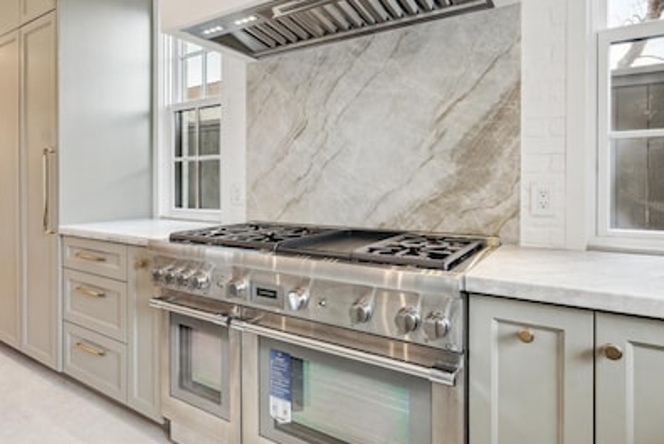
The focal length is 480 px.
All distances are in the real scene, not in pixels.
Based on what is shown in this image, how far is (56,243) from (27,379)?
0.82 meters

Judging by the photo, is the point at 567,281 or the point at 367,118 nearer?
the point at 567,281

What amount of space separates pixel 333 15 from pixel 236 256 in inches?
42.1

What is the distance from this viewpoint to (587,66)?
6.00 ft

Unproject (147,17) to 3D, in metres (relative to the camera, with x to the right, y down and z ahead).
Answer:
(-1.22, -1.35, 2.95)

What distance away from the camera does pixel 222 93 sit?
105 inches

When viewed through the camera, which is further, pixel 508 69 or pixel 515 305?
pixel 508 69

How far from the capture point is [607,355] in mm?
1234

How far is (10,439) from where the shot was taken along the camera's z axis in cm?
204

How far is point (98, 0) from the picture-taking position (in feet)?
8.67

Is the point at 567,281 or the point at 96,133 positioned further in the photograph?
the point at 96,133

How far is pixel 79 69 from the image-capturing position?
258 centimetres

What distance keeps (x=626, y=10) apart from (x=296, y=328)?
164 centimetres

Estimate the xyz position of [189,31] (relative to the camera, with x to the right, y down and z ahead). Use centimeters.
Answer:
(-64, -85, 201)

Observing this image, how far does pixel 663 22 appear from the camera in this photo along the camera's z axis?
5.84ft

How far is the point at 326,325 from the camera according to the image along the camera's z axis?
5.16 ft

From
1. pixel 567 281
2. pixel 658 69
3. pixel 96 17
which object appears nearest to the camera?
pixel 567 281

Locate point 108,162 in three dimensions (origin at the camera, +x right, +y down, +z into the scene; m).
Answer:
(-1.39, -0.37, 2.79)

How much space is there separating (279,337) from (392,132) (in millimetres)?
1033

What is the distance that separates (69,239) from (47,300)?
16.1 inches

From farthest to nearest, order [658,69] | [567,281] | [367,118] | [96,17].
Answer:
[96,17] → [367,118] → [658,69] → [567,281]

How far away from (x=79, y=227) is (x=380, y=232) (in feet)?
5.21

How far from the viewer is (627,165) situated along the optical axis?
73.9 inches
